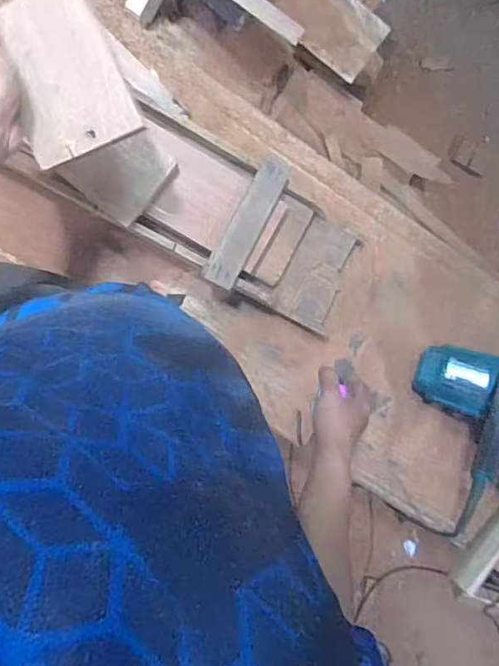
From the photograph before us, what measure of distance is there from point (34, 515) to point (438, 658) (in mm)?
2018

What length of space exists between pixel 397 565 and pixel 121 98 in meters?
1.628

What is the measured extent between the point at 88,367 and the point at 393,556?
1.605 meters

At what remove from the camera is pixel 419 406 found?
2.893 ft

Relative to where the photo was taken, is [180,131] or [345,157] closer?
[180,131]

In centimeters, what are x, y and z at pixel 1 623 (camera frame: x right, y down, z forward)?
(-7.9, 9.3, 16.8)

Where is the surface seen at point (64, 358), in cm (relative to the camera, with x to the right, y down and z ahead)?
(-11.6, 1.6, 32.3)

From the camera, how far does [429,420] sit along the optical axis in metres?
0.889

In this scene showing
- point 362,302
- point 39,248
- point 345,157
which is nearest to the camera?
point 39,248

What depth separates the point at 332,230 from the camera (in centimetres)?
79.8

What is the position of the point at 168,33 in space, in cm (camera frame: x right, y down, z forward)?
(-13.2, -48.7, 82.1)

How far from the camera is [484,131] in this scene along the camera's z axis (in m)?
1.711

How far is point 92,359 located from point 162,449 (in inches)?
3.38

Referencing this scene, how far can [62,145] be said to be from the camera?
1.607 feet

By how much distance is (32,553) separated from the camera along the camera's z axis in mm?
188

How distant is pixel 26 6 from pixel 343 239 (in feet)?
1.695

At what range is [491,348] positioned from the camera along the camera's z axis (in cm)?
90.8

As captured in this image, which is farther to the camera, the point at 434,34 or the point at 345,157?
the point at 434,34

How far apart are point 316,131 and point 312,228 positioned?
32.2cm

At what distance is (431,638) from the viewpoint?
1761 millimetres

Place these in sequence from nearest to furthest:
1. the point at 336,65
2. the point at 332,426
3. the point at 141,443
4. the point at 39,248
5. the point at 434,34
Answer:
1. the point at 141,443
2. the point at 332,426
3. the point at 39,248
4. the point at 336,65
5. the point at 434,34

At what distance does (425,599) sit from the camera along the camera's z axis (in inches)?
67.80

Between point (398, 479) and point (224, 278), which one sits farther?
point (398, 479)
